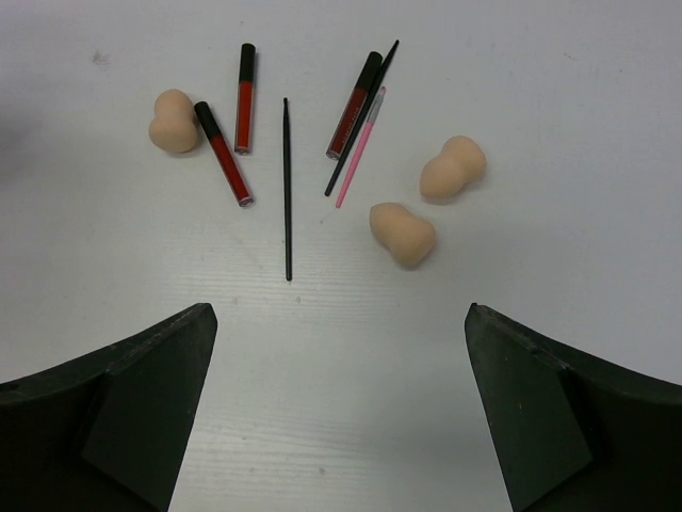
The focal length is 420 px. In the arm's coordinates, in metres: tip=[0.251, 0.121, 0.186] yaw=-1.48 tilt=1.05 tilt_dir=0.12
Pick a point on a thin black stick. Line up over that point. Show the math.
Thin black stick: pixel (389, 58)
Where the gripper would land: (353, 326)
Error right in the picture ~ 0.036 m
Error up in the picture ~ 0.237 m
Picture right, in the arm's axes = (cos(yaw), sin(yaw)) = (cos(-1.48), sin(-1.48)) = (0.091, -0.996)
Picture up, in the arm's axes = (-sin(yaw), cos(yaw)) = (0.996, 0.091)
Move = error right * picture right + error up * picture up = 0.036 * (0.091, -0.996) + 0.237 * (0.996, 0.091) = (0.239, -0.014) m
Goal = tip + move = (0.251, 0.121) + (0.239, -0.014) = (0.490, 0.107) m
Length of the move = sqrt(0.239**2 + (-0.014)**2) = 0.239 m
Lined up to begin with (within 0.02 m)? 0.239 >= 0.02, so no
